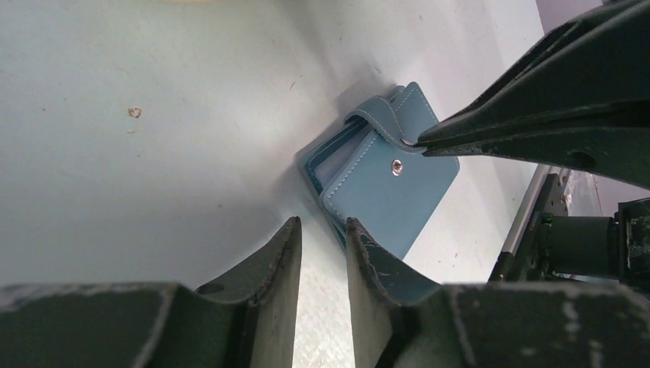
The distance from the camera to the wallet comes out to 0.172 m.
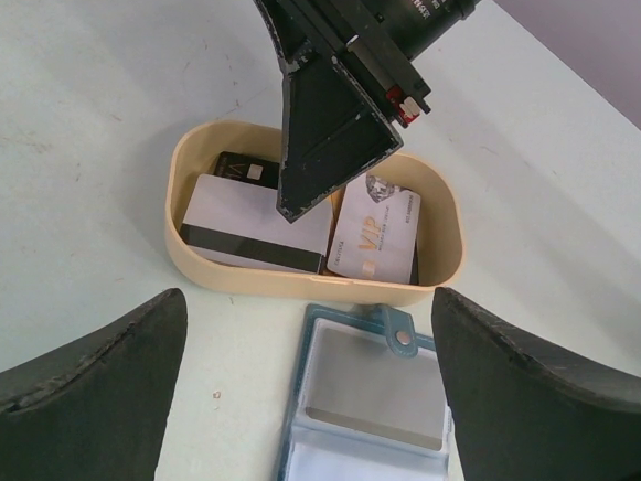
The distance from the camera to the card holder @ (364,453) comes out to 0.268 m.
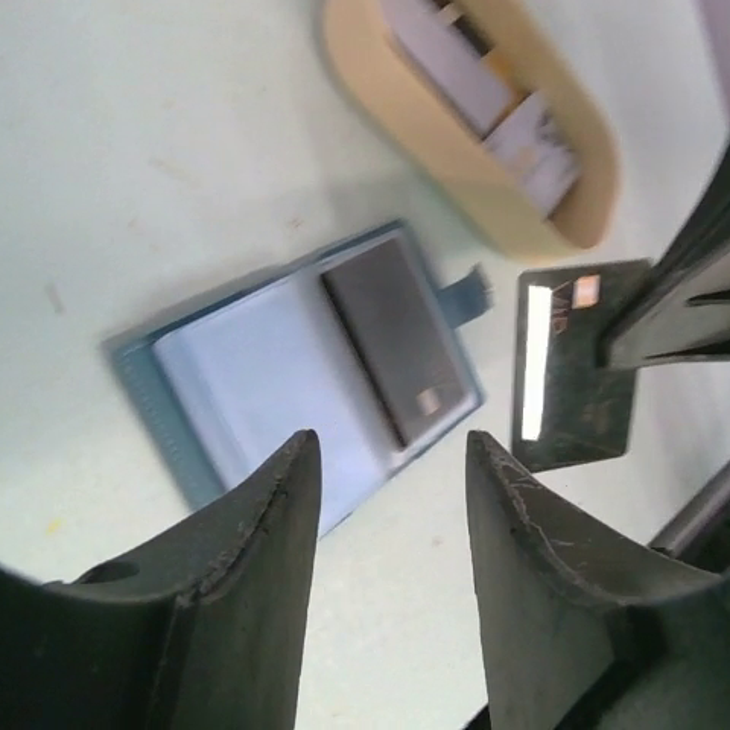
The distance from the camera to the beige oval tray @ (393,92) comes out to 0.292 m.
